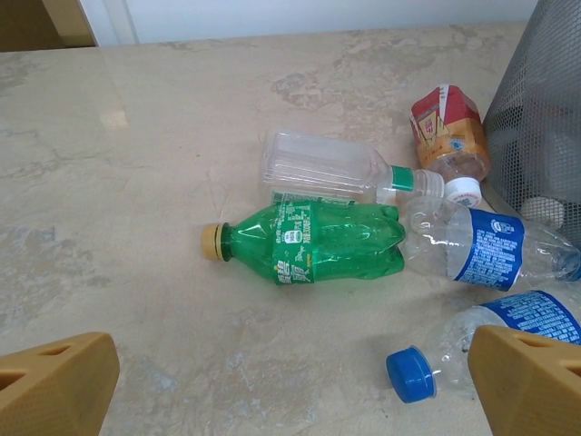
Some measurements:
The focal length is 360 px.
Input: How much distance separates the camera from the bin near (536,100) (centimeters)?
Output: 27.6cm
Input: How much distance separates the camera from the green bottle near (313,241) (centimeters)?
Output: 27.0cm
Input: How much distance separates the camera from the spot at (185,71) (centimeters)?
Output: 48.7cm
